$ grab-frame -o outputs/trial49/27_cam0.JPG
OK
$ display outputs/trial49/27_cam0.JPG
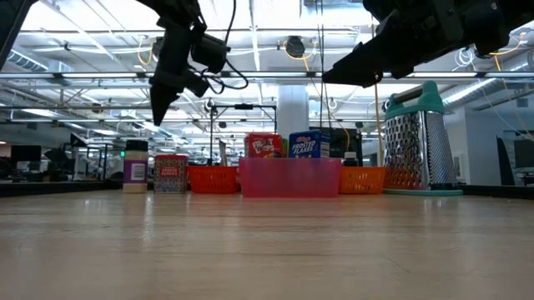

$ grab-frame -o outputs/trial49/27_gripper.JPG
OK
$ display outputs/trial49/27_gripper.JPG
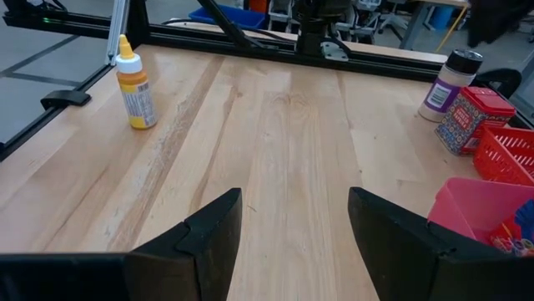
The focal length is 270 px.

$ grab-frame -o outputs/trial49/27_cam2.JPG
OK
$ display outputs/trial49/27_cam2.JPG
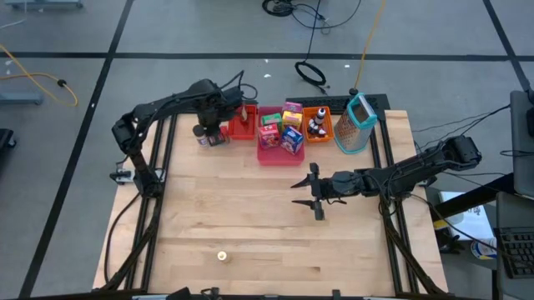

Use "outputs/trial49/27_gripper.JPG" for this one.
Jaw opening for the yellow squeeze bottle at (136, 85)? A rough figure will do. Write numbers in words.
three centimetres
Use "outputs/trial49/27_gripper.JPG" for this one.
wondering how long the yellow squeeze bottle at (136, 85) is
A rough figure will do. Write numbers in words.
twelve centimetres
